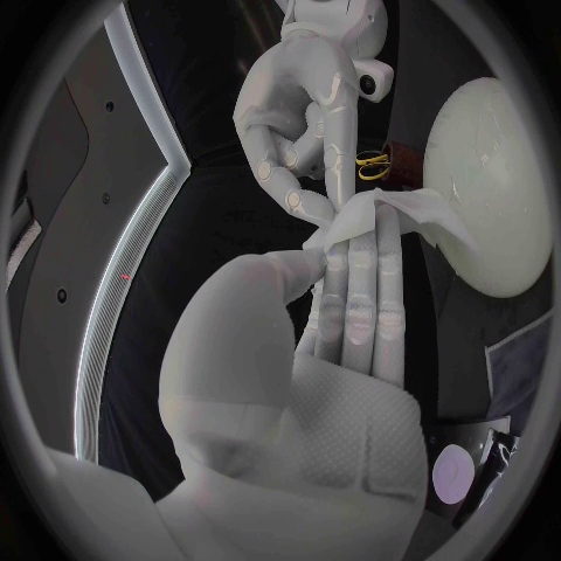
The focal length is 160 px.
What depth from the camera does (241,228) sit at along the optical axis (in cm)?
84.2

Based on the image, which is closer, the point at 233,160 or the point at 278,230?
the point at 278,230

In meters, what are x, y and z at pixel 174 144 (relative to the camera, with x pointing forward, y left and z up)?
(1.023, 0.960, 0.979)

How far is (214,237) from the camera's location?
2.848 ft

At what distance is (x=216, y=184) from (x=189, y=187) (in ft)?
1.116

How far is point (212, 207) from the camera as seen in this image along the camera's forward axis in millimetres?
979

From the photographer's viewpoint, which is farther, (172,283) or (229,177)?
(229,177)

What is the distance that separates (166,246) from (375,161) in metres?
1.264

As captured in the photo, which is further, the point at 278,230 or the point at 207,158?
the point at 207,158

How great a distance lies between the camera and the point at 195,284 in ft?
2.573

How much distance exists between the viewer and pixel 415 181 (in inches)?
10.44

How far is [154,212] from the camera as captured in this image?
1.049 metres

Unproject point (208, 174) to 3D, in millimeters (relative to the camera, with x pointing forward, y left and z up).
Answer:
(1166, 634, 734)

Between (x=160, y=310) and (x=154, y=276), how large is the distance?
10.02 inches

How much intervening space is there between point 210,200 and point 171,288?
21.85 inches

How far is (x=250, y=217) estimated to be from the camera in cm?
85.4

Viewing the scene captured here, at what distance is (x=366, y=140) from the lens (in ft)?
2.663

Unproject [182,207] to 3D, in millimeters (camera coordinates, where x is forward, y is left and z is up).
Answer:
(1090, 807, 480)

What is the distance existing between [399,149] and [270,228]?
63.4 cm

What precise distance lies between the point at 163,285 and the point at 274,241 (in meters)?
0.744

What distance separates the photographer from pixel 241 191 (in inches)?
37.99
